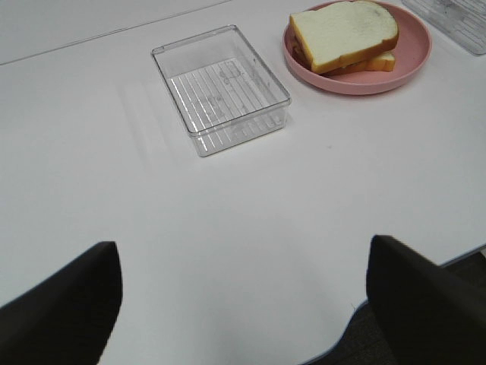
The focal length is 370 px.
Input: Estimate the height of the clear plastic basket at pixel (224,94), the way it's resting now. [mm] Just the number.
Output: 46
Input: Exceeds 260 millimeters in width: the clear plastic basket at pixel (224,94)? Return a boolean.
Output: false
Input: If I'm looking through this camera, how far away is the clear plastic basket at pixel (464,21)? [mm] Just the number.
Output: 545
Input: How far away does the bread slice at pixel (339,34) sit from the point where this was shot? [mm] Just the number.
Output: 522
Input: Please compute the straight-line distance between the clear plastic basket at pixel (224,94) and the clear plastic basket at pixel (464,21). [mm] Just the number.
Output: 362
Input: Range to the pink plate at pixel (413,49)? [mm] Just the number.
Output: 551
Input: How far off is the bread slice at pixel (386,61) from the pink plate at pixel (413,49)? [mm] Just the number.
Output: 59
